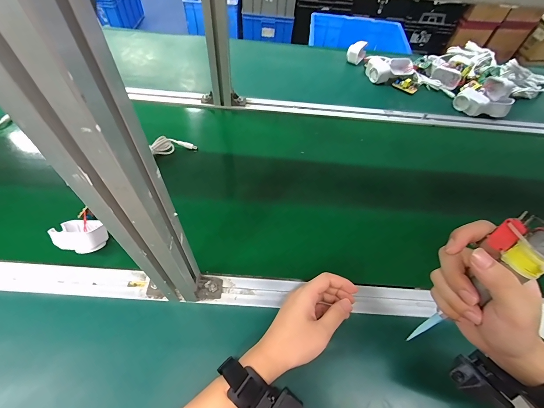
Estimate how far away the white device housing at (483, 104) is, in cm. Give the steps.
Edge pixels: (453, 98), (509, 112)
Real span ≈ 13.6 cm
Span in pixels = √((509 − 453)² + (112 − 98)²) = 58 px
Focal length ≈ 270 px
Depth = focal length × real span / span in pixels = 270 × 13.6 / 58 = 63.3 cm
